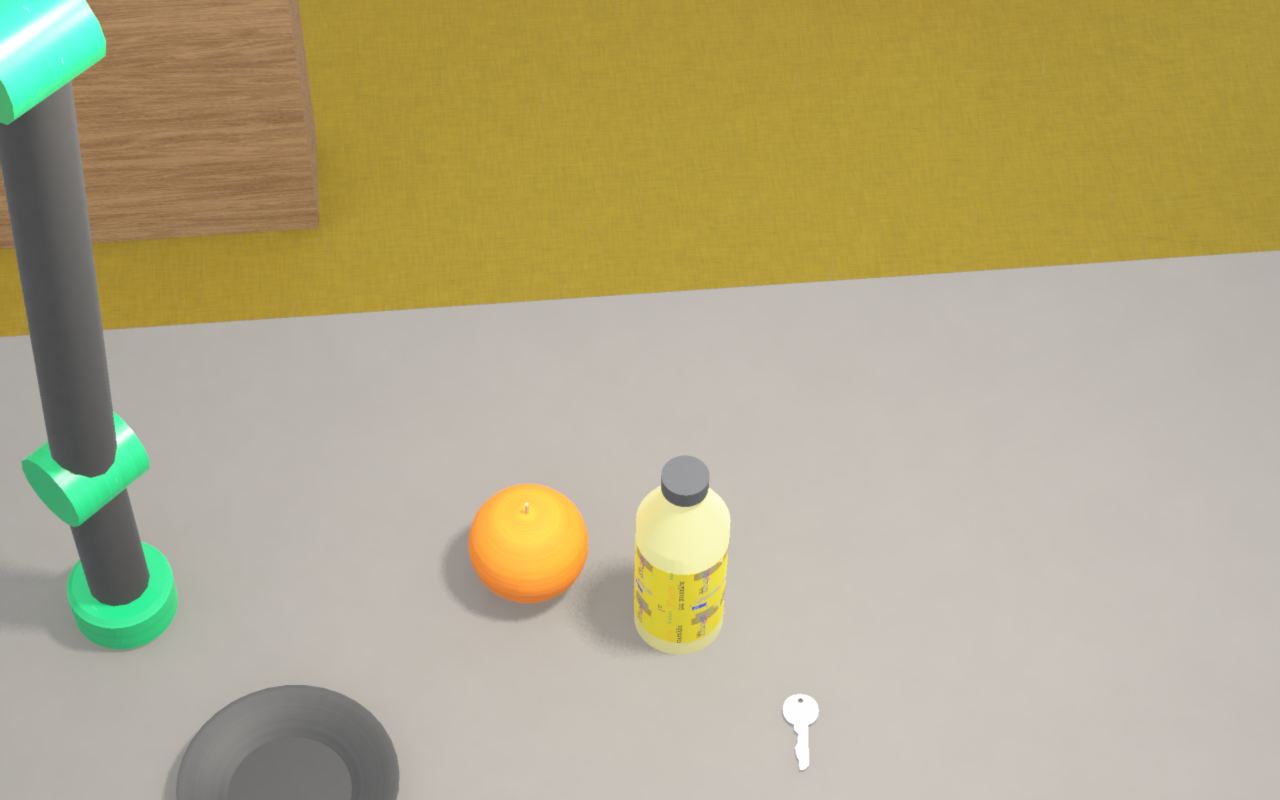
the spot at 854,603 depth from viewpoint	171 centimetres
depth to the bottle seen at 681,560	159 centimetres
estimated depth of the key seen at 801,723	165 centimetres
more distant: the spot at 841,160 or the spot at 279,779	the spot at 841,160
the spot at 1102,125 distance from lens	318 centimetres
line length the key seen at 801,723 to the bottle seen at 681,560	15 centimetres
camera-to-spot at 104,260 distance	303 centimetres
